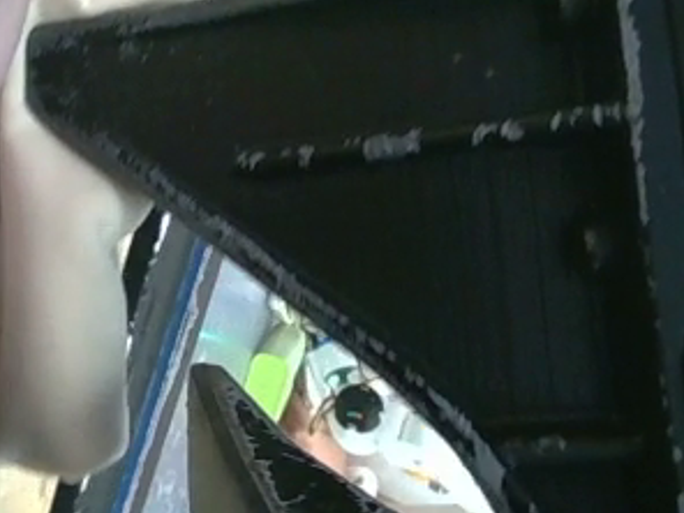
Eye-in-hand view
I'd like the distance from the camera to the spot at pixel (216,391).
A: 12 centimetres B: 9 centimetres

A: 12 centimetres

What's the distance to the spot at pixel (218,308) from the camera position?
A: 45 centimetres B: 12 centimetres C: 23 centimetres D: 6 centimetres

A: 45 centimetres

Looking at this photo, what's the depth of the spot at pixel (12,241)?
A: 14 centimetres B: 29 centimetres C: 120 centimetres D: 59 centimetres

A: 14 centimetres

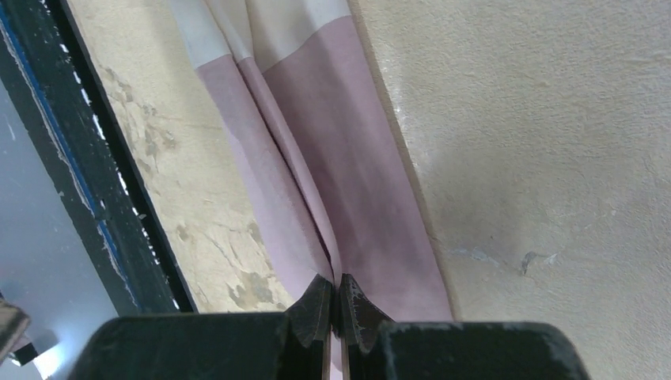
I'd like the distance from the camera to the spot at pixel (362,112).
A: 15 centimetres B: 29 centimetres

A: 15 centimetres

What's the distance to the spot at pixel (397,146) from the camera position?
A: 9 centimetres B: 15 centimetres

B: 15 centimetres

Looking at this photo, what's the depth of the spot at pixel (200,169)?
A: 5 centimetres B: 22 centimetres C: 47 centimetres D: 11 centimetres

B: 22 centimetres

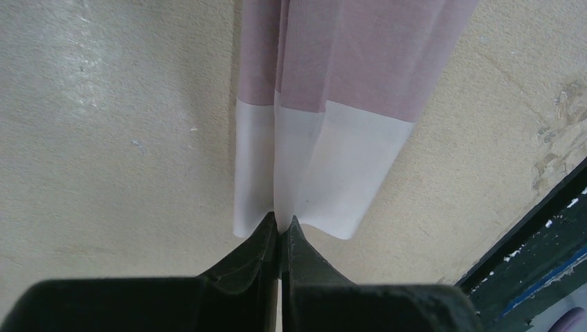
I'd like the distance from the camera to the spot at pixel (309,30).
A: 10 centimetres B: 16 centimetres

A: 10 centimetres

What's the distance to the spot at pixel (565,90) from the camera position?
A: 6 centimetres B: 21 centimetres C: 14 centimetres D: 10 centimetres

C: 14 centimetres

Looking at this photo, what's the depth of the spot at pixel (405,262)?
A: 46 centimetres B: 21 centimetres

B: 21 centimetres

